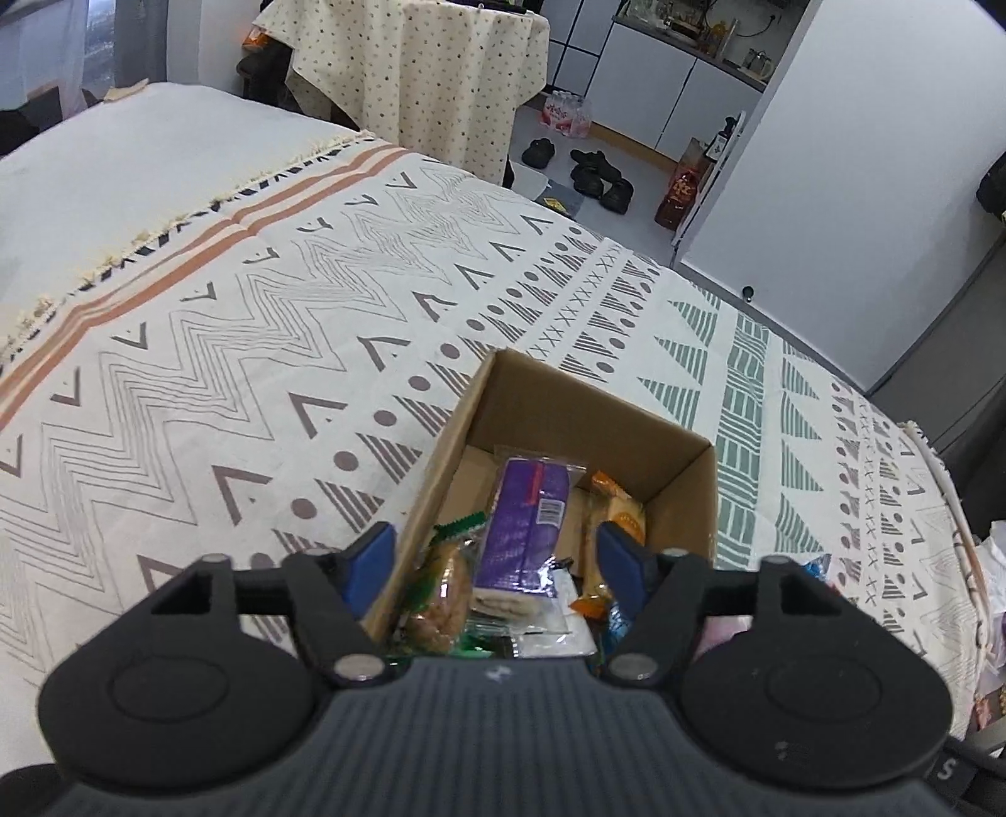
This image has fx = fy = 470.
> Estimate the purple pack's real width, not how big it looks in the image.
4.0 cm
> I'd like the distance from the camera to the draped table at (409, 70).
63.6 cm
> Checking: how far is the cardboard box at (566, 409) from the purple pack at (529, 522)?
7.4 cm
